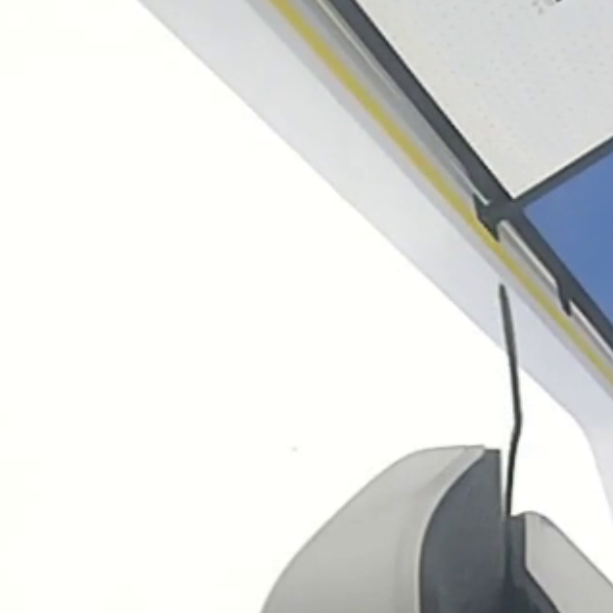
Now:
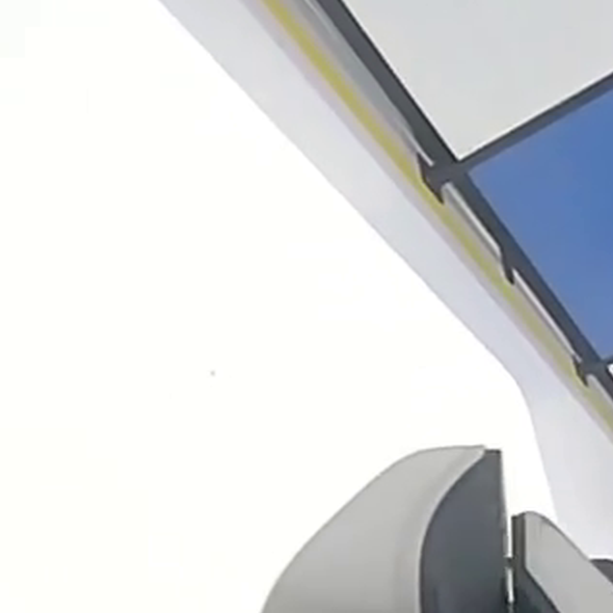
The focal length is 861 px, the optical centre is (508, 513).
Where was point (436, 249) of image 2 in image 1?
[492, 287]
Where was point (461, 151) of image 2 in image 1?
[516, 189]
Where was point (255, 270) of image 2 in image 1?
[330, 343]
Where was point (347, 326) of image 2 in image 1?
[418, 388]
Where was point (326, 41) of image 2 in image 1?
[383, 92]
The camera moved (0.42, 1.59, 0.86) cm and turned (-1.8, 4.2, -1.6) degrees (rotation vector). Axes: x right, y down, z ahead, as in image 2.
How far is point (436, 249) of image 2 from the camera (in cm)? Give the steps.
Same point in image 1: (492, 287)
Lens distortion: small
Corrected for the turn = (492, 287) rotated by (1.8, -4.2, 1.6) degrees = (435, 256)
Disparity in y = 256 - 249 = 7 px, too small to triangulate
Depth: about 259.4 cm
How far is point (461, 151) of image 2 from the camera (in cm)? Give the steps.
Same point in image 1: (516, 189)
Lens distortion: small
Corrected for the turn = (516, 189) rotated by (1.8, -4.2, 1.6) degrees = (462, 157)
Disparity in y = 157 - 151 = 6 px, too small to triangulate
Depth: about 261.5 cm
